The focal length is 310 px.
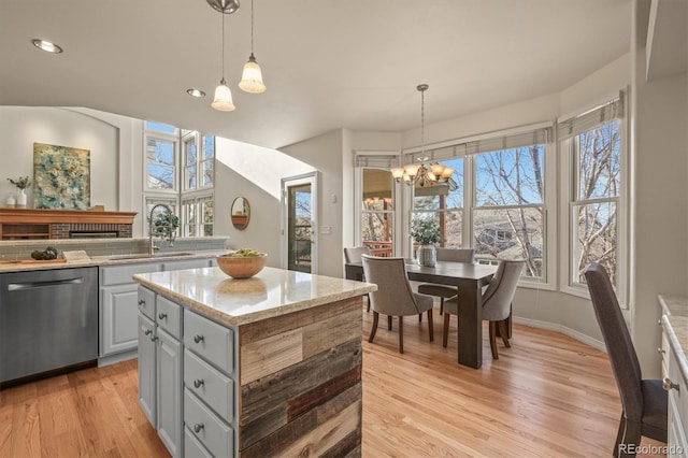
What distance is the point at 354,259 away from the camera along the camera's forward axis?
398cm

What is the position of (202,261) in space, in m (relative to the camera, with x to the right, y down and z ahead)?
(-1.52, 0.35, 3.30)

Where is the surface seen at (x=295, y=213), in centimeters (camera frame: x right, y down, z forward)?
(-91, -29, 571)

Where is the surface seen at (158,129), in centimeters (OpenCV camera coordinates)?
(-540, -290, 895)

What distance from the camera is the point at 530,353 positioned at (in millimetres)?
2869

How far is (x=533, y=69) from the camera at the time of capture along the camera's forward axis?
2.98 meters

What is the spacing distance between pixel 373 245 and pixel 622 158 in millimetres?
3121

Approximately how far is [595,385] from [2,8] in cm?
497

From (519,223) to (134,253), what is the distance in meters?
4.54

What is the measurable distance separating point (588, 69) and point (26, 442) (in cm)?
511

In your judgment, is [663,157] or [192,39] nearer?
[663,157]

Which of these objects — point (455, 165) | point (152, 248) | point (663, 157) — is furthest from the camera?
point (455, 165)

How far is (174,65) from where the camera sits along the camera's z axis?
286 centimetres

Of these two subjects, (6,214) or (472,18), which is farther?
(6,214)

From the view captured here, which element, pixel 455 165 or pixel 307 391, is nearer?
pixel 307 391

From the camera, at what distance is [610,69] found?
2.88 meters

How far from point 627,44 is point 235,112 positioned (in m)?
4.10

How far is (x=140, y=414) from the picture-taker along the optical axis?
195 centimetres

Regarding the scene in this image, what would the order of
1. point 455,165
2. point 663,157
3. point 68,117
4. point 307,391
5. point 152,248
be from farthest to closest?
point 68,117, point 455,165, point 152,248, point 663,157, point 307,391

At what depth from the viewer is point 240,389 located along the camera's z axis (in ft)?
3.49

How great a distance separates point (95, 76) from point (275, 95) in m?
1.75

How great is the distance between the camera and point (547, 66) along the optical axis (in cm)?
292

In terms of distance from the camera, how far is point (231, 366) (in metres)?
1.08
